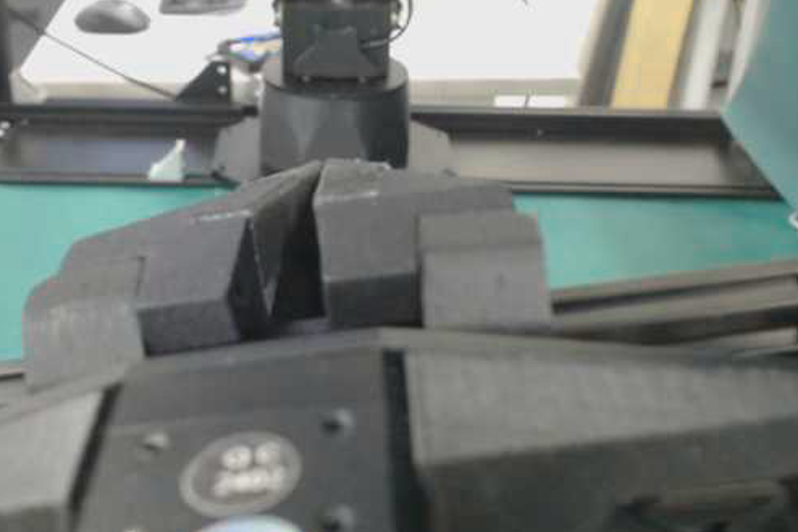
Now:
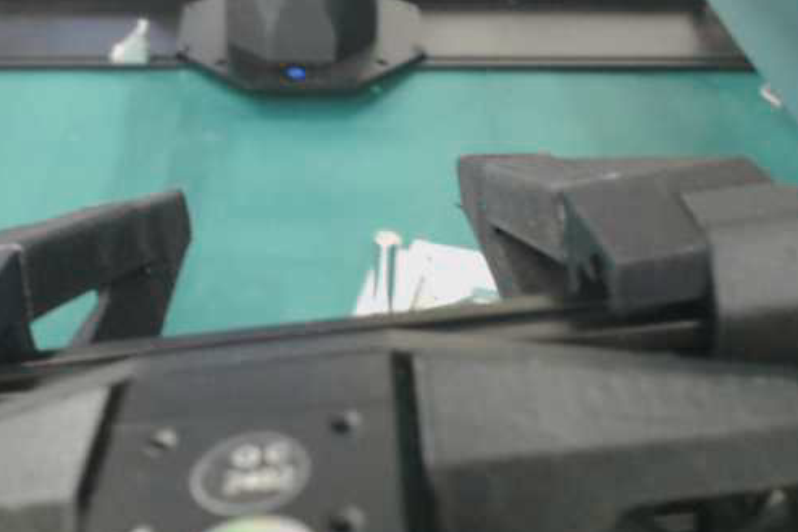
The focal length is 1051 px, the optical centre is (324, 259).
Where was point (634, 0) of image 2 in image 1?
[659, 133]
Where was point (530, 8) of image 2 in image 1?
[557, 139]
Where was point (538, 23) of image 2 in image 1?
[565, 152]
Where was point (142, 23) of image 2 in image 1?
[180, 143]
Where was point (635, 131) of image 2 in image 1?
[664, 254]
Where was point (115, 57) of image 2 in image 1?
[153, 175]
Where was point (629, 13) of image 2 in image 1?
[654, 145]
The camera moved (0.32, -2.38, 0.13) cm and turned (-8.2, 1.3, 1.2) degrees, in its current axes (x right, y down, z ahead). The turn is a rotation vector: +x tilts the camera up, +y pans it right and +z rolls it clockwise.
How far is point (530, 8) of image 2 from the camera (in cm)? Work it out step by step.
Match in image 1: (557, 139)
Lens distortion: small
Corrected for the turn = (557, 139) rotated by (8.2, -1.3, -1.2) degrees = (534, -21)
Disparity in y = -21 − 8 = -29 px
Pixels from centre = -21 − 259 = -280 px
Depth = (focal length × move down − pixels from centre × move ahead) ÷ disparity = (1051 × (-2.38) − (-280) × 0.13) ÷ (-29) = (-2501.38 − (-36.4)) ÷ (-29) = -2464.98 ÷ (-29) = 85.0 cm
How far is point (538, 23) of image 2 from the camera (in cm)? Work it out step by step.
Match in image 1: (565, 152)
Lens distortion: small
Corrected for the turn = (565, 152) rotated by (8.2, -1.3, -1.2) degrees = (542, -7)
Disparity in y = -7 − 23 = -30 px
Pixels from centre = -7 − 259 = -266 px
Depth = (focal length × move down − pixels from centre × move ahead) ÷ disparity = (1051 × (-2.38) − (-266) × 0.13) ÷ (-30) = (-2501.38 − (-34.58)) ÷ (-30) = -2466.8 ÷ (-30) = 82.2 cm
